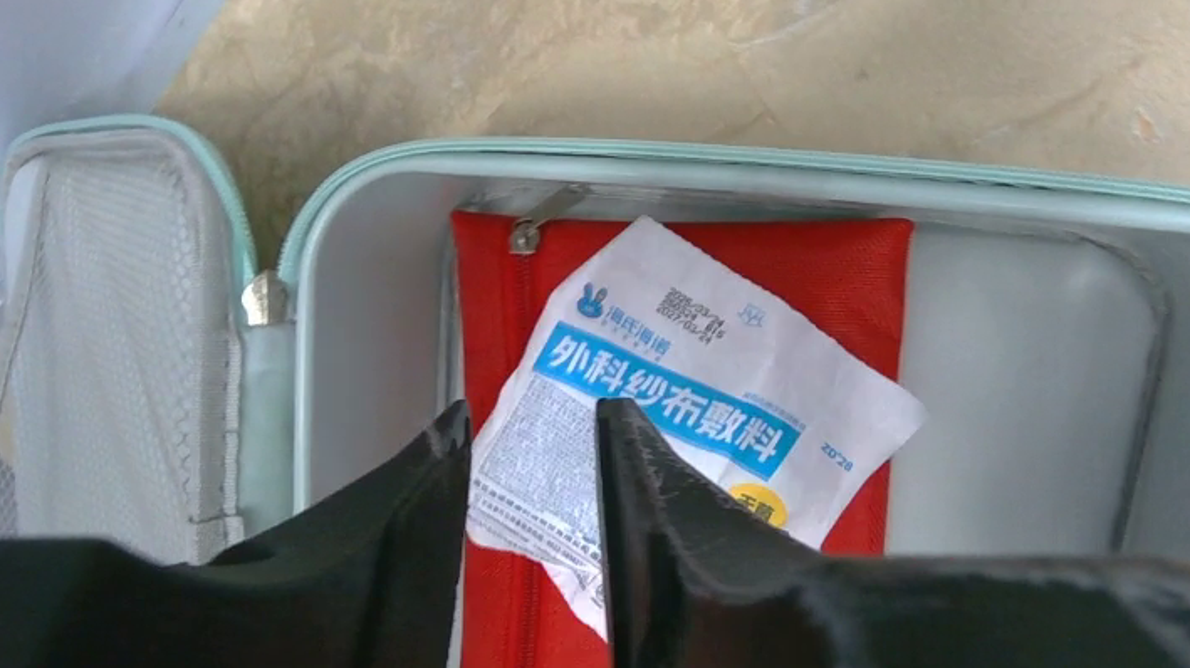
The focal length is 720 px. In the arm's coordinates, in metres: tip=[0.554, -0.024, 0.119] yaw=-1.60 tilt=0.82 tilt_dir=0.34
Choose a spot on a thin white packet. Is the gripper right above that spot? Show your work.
Thin white packet: pixel (665, 334)
Spot straight below the gripper: (617, 377)
Gap right in the picture ≈ 0.013 m
Gap up in the picture ≈ 0.011 m
Picture right, in the arm's axes = (cos(yaw), sin(yaw)) = (cos(-1.60), sin(-1.60)) = (-0.029, -1.000)
Picture up, in the arm's axes = (-sin(yaw), cos(yaw)) = (1.000, -0.029)
Move = gap right * picture right + gap up * picture up = 0.013 * (-0.029, -1.000) + 0.011 * (1.000, -0.029) = (0.011, -0.013) m
Target = tip + move = (0.554, -0.024) + (0.011, -0.013) = (0.565, -0.037) m
Distance to move = sqrt(0.011^2 + (-0.013)^2) = 0.017 m
Lined up (within 0.02 m)? 0.017 < 0.02, so yes
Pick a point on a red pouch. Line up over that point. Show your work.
Red pouch: pixel (828, 264)
Spot straight below the gripper: (617, 377)
Gap right in the picture ≈ 0.051 m
Gap up in the picture ≈ 0.030 m
Picture right, in the arm's axes = (cos(yaw), sin(yaw)) = (cos(-1.60), sin(-1.60)) = (-0.029, -1.000)
Picture up, in the arm's axes = (-sin(yaw), cos(yaw)) = (1.000, -0.029)
Move = gap right * picture right + gap up * picture up = 0.051 * (-0.029, -1.000) + 0.030 * (1.000, -0.029) = (0.029, -0.052) m
Target = tip + move = (0.554, -0.024) + (0.029, -0.052) = (0.583, -0.076) m
Distance to move = sqrt(0.029^2 + (-0.052)^2) = 0.060 m
Lined up before moving (within 0.02 m)? 0.060 >= 0.02, so no
